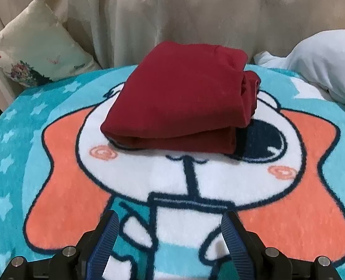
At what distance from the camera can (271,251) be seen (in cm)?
6.8

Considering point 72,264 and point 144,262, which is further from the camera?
point 144,262

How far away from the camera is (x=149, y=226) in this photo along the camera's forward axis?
0.602 ft

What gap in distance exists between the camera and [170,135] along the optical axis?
0.216 metres

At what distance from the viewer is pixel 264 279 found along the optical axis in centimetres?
5.5

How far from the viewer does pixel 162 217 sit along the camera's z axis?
18.9cm

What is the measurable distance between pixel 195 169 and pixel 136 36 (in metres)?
0.383

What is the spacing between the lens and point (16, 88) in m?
0.539

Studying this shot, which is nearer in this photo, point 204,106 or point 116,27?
point 204,106

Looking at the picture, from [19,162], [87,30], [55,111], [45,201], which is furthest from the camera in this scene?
[87,30]

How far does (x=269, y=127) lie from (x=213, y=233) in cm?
17.3

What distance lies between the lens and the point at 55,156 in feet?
0.906

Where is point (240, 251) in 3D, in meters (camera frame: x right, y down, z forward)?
(0.034, 0.054, 0.078)

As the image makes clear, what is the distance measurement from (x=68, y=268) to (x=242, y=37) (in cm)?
48.1

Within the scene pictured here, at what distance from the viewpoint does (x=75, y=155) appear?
0.881 ft

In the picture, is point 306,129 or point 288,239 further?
point 306,129

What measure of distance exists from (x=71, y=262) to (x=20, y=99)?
2.151 feet

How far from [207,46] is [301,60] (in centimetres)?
20.1

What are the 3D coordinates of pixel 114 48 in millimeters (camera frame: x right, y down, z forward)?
(-157, -254, 466)

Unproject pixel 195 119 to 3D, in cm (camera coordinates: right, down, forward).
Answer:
(2.3, -2.1, 19.8)

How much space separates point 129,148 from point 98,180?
62mm

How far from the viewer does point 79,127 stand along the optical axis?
31.5cm

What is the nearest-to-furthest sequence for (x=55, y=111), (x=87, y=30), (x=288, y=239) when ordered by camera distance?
1. (x=288, y=239)
2. (x=55, y=111)
3. (x=87, y=30)
